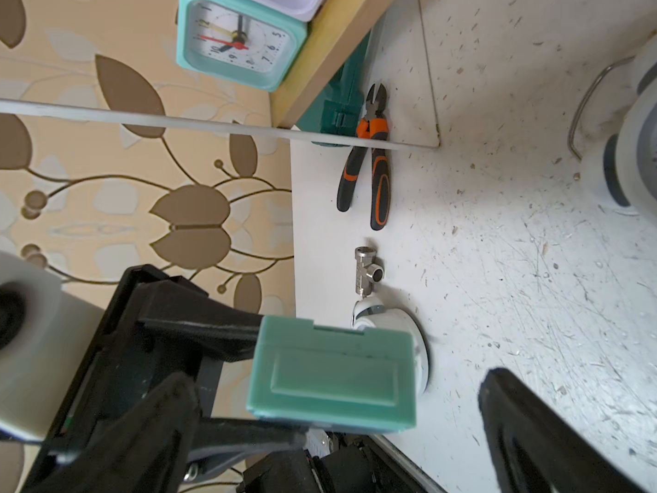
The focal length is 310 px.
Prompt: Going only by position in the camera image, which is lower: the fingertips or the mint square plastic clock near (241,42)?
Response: In the camera image, the fingertips appear lower than the mint square plastic clock near (241,42).

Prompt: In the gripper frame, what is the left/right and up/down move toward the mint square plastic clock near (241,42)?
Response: Move 5.2 centimetres to the left and 9.2 centimetres up.

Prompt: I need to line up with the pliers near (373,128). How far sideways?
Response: About 4.2 centimetres to the right.

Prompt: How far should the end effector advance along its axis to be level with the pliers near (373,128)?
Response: 28.9 centimetres ahead.

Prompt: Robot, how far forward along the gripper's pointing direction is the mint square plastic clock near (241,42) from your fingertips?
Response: That'd be 12.7 centimetres.

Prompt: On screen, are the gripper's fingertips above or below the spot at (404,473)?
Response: In the photo, the gripper's fingertips are above the spot at (404,473).

